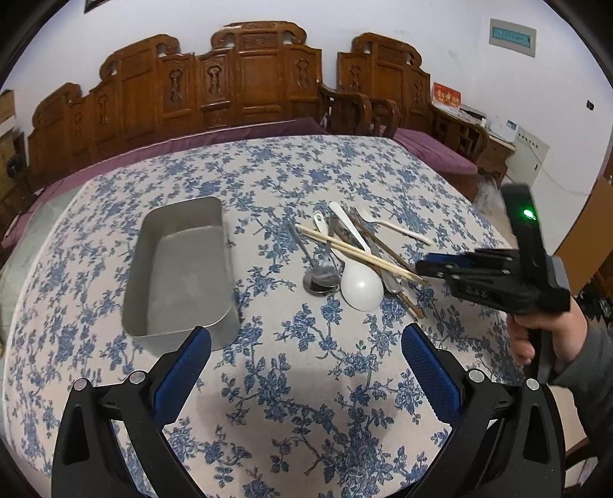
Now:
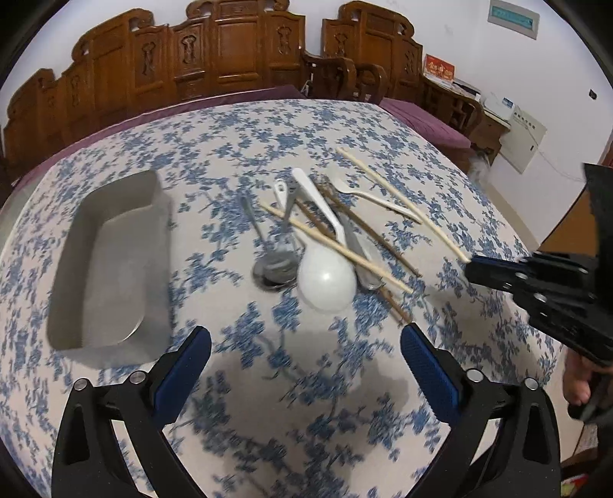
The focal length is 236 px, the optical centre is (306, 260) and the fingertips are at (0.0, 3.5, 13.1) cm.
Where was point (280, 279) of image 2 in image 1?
[327, 286]
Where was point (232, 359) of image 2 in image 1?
[291, 344]
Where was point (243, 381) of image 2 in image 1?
[300, 361]
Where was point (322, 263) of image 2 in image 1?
[358, 275]
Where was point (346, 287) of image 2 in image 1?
[376, 293]
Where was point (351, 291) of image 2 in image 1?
[380, 295]
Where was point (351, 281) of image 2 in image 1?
[379, 288]
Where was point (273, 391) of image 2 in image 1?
[323, 367]
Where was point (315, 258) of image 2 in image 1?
[352, 271]
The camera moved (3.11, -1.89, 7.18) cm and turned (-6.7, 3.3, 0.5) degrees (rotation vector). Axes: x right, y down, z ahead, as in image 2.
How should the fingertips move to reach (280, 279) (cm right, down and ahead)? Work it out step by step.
In image 1: (327, 286)
Lens distortion: small
Without the rotation = (327, 286) rotated by (6.7, -3.3, -0.5) degrees = (313, 258)
Parallax in x = 313 - 280 = 33 px
Pixels from centre = 313 - 306 = 7 px
Depth = (focal length * move right - pixels from centre * move ahead) / parallax = (236 * 3.11 - 7 * 7.18) / 33 = (733.96 - 50.26) / 33 = 683.7 / 33 = 20.7 cm
Right of the camera = (x - centre x) * depth / focal length = (280 - 306) * 20.7 / 236 = -2.3 cm
Down from the camera = (y - centre y) * depth / focal length = (279 - 260) * 20.7 / 236 = 1.7 cm
From the fingertips = (right, down, depth) - fingertips = (-2.3, 1.7, 20.7) - (0.0, 3.5, 13.1) = (-2.3, -1.8, 7.6) cm
Would closing now pinch that exact spot? no
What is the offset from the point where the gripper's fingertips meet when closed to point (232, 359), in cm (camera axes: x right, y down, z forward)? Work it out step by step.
In image 1: (291, 344)
Lens distortion: too large to triangulate
Depth: about 17.1 cm
Right of the camera: about -5.9 cm
Down from the camera: about 7.9 cm
From the fingertips = (right, down, depth) - fingertips = (-5.9, 7.9, 17.1) - (0.0, 3.5, 13.1) = (-5.9, 4.4, 4.0) cm
Would closing now pinch that exact spot? no
